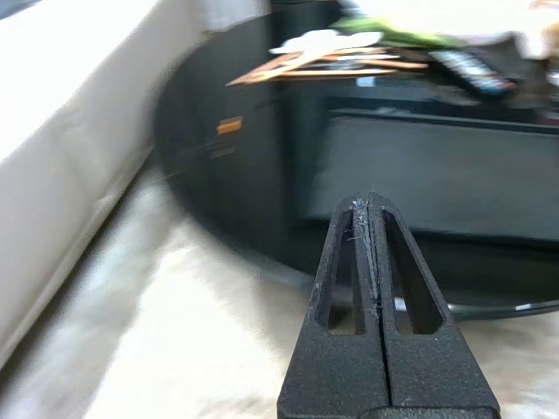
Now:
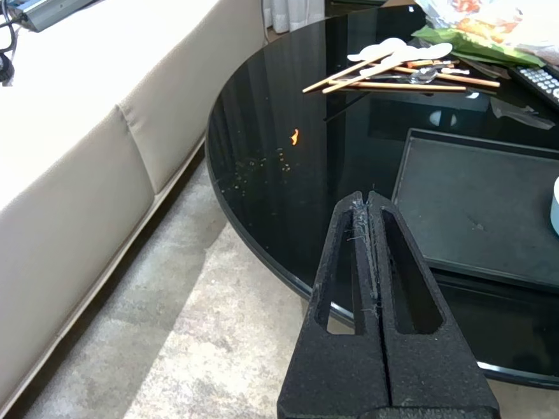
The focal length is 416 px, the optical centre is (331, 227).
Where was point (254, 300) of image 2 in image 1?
[214, 292]
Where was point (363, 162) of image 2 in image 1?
[300, 142]
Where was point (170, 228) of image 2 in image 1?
[121, 232]
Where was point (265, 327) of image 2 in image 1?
[226, 317]
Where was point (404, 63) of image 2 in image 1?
[333, 52]
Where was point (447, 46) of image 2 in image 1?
[376, 34]
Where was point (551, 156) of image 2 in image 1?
[469, 125]
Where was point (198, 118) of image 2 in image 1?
[142, 120]
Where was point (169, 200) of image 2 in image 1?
[119, 204]
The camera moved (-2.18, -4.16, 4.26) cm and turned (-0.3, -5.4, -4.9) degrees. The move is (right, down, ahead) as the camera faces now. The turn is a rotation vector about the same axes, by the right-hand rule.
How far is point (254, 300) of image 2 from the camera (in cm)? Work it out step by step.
Match in image 1: (214, 292)
Lens distortion: small
Without the rotation = (214, 292) rotated by (0.3, 5.4, 4.9) degrees = (250, 280)
Parallax in y = 280 - 300 = -20 px
Pixels from centre = 280 - 227 = 53 px
Depth = (focal length * move down - pixels from centre * move ahead) / parallax = (416 * (-4.16) - 53 * 4.26) / (-20) = (-1730.56 - 225.78) / (-20) = -1956.34 / (-20) = 97.8 cm
